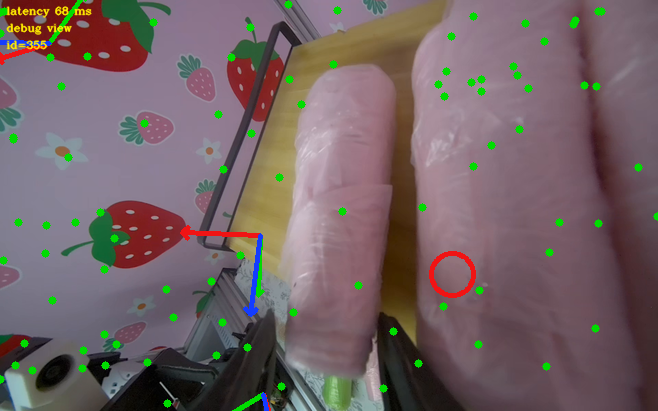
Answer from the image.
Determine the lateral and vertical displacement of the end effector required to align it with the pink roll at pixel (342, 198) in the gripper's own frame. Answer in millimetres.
Right by 8 mm / up by 40 mm.
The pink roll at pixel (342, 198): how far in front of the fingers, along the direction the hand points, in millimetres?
36 mm.
